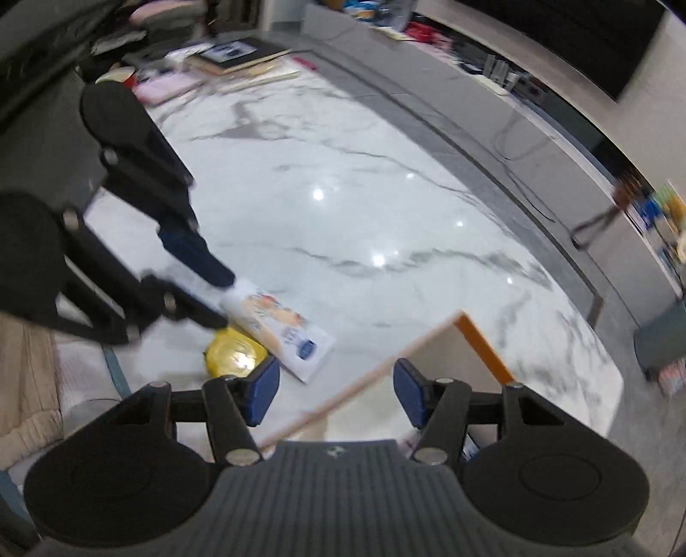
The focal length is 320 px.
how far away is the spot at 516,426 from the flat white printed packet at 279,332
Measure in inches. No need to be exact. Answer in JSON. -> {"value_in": 10}
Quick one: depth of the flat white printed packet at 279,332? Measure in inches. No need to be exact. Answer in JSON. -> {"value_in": 12}
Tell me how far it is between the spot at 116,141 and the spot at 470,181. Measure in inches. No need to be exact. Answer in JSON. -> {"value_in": 57}
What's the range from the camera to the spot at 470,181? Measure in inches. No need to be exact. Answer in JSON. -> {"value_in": 52}
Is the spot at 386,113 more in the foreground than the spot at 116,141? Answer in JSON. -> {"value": false}
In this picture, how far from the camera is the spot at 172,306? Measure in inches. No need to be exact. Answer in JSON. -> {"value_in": 6}
